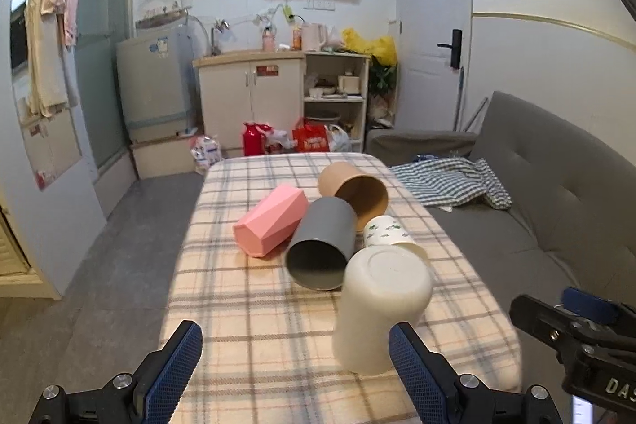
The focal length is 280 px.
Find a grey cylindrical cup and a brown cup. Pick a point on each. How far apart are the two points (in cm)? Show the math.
Grey cylindrical cup: pixel (321, 256), depth: about 33.5 cm
Brown cup: pixel (343, 181), depth: about 34.5 cm
Offset in the image plane: about 10.1 cm
Depth offset = 34.5 - 33.5 = 1.0 cm
Straight-line distance = sqrt(offset in the image plane^2 + depth offset^2) = sqrt(10.1^2 + 1.0^2) = 10.1 cm
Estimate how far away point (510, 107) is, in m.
0.77
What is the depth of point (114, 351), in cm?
75.2
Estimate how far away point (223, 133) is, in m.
1.80
